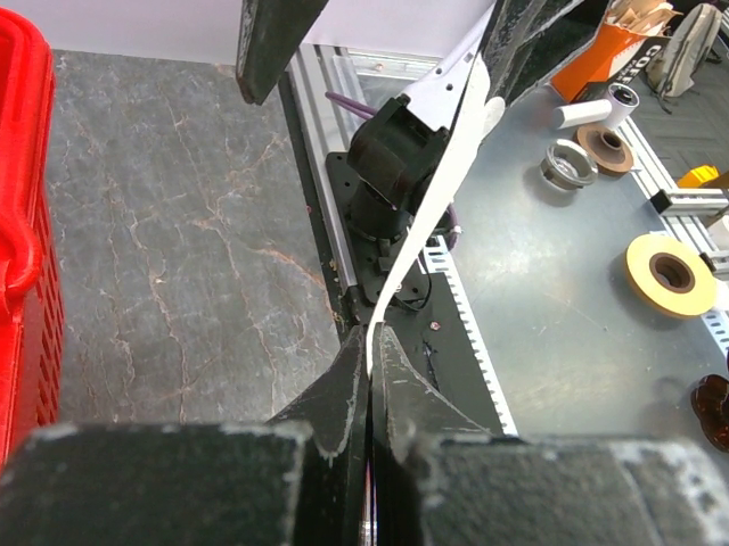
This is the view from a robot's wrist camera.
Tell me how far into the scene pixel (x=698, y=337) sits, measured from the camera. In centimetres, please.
The camera is 59.8 centimetres from pixel (x=698, y=337).
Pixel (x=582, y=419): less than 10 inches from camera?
no
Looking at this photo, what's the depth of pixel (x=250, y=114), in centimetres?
Its depth is about 58.1 centimetres.
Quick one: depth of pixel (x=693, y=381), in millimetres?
Maybe 556 millimetres.
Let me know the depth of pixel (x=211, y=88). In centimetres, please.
Its depth is about 58.5 centimetres.
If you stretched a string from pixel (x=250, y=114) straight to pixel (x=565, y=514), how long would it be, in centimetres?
60.5 centimetres or so.
